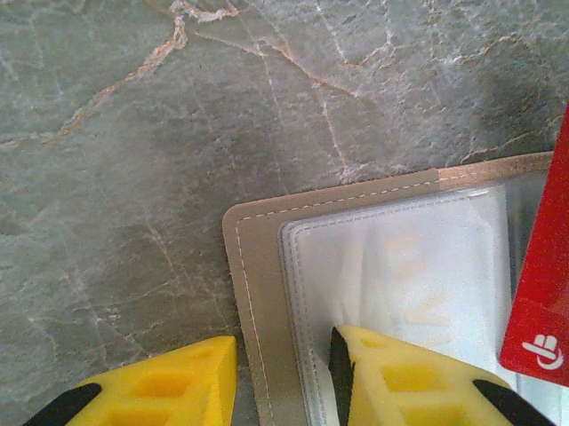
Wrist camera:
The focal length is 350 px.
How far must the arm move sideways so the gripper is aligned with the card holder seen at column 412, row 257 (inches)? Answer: Right: 1.4 in
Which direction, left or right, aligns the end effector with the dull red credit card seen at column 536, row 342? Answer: Right
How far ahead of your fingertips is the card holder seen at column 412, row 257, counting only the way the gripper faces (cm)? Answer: 1.5 cm
